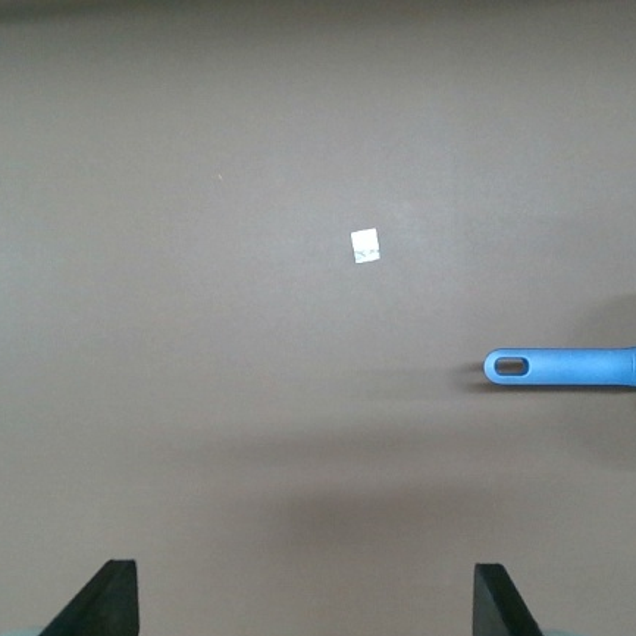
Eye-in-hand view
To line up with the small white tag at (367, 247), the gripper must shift right.
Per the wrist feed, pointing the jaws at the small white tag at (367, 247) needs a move up.
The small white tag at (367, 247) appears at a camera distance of fifty-six centimetres.
